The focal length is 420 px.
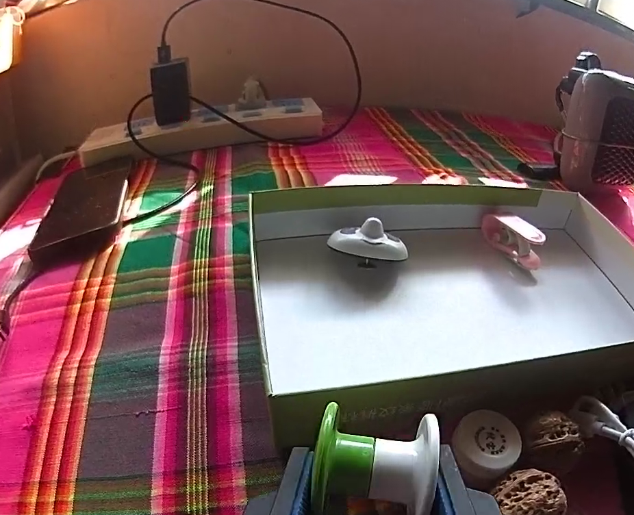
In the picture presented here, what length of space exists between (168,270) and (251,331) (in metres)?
0.076

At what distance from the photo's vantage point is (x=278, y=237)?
0.264 m

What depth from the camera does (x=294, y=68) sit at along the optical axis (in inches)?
19.80

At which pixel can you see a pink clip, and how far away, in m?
(513, 237), 0.249 m

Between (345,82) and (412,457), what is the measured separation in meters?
0.512

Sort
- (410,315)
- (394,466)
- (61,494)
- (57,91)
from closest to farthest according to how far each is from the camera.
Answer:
(394,466) < (61,494) < (410,315) < (57,91)

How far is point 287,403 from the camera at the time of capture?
0.438 feet

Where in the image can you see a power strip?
[205, 127]

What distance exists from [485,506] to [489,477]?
0.057 meters

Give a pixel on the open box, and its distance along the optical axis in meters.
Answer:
(465, 374), 0.141 meters

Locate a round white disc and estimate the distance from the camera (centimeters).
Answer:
(487, 442), 13.3 centimeters

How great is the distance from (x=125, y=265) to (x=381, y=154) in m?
0.252

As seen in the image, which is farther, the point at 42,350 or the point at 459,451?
the point at 42,350

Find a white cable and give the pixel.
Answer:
(630, 441)

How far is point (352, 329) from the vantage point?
203 millimetres

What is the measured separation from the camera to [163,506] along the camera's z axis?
131 mm

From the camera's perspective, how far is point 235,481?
14.1 cm

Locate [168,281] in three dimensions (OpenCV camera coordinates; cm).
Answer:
(-8.7, 1.1, 23.8)

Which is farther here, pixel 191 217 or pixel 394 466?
pixel 191 217

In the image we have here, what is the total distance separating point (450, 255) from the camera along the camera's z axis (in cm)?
25.5

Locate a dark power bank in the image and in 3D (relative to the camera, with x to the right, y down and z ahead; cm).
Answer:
(81, 211), at (-18.2, -4.4, 29.1)

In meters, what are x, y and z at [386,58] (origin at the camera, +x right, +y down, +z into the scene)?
(0.081, -0.266, 0.509)

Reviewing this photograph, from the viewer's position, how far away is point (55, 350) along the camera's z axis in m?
0.196
